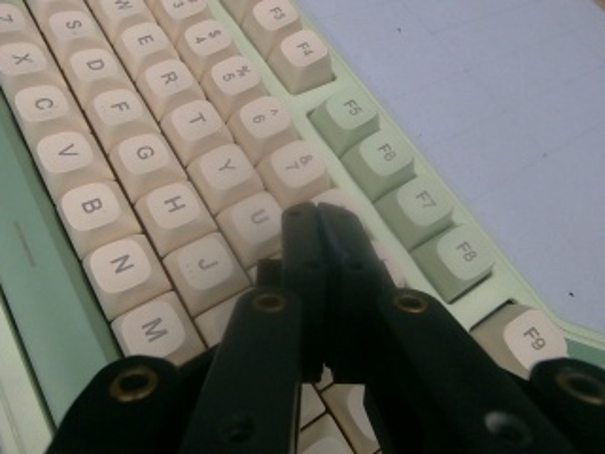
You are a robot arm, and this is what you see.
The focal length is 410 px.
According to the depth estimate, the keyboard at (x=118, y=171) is 12 cm from the camera.
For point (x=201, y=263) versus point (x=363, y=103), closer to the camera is point (x=201, y=263).
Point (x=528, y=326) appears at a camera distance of 11 cm.
